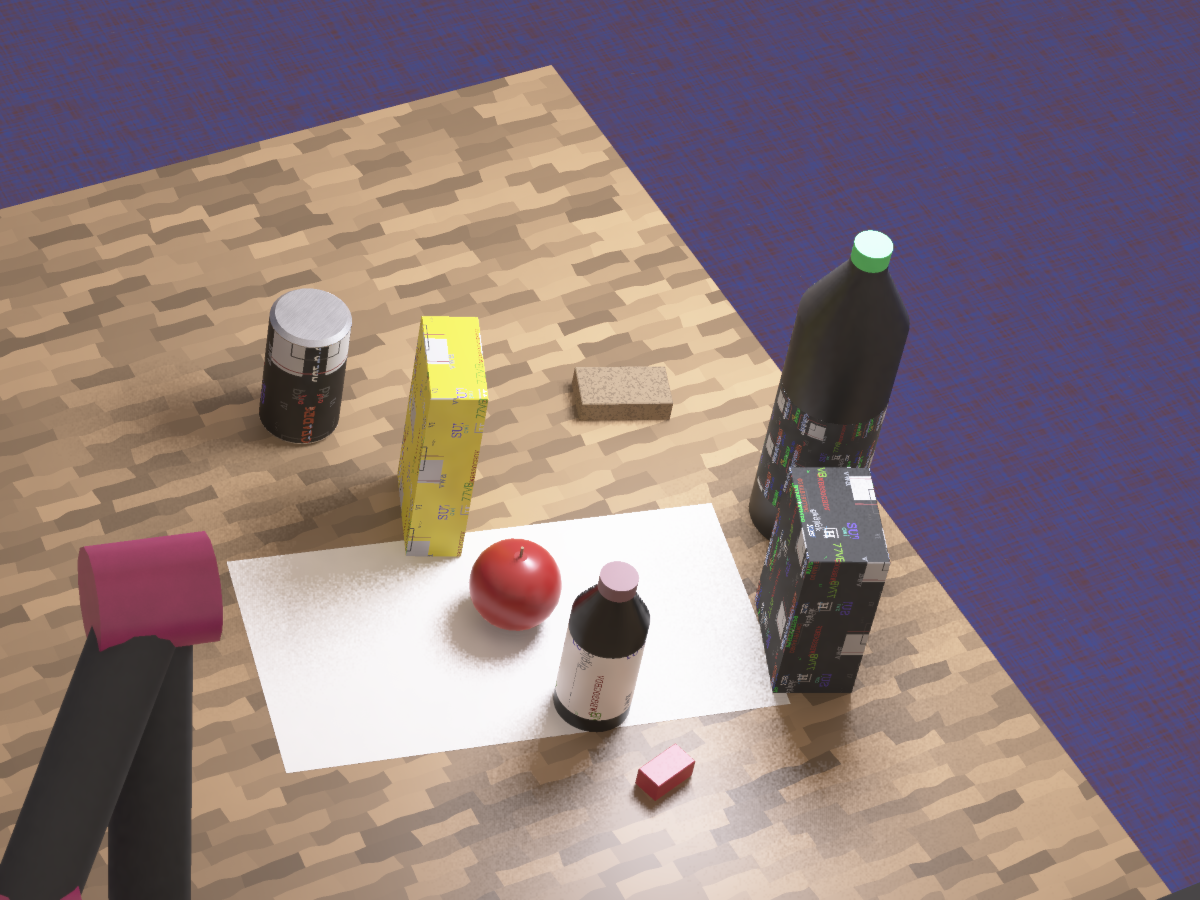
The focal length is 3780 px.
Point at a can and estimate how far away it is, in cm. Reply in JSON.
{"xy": [304, 365], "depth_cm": 302.5}
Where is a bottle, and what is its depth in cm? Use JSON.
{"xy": [834, 374], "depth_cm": 294.4}
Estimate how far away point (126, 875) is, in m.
2.506
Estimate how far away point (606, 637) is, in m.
2.858
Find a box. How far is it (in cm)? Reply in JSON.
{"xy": [821, 580], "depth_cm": 289.0}
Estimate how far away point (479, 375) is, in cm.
292.0
